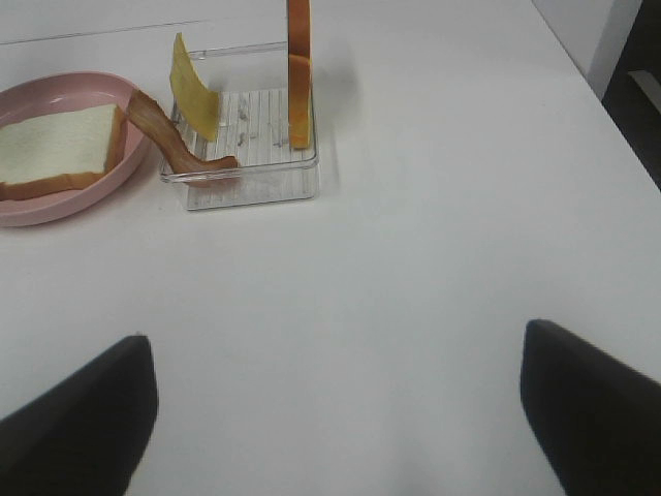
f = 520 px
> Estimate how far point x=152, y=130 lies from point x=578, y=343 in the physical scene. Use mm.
Close to 390 millimetres.
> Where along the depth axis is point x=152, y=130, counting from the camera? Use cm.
About 42.4 centimetres.
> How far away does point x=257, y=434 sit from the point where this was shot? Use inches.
Approximately 13.1 inches.
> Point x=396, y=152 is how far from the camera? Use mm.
Looks like 493 millimetres.
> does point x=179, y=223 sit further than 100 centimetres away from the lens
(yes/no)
No.
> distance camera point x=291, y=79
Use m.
Depth: 0.444 metres.
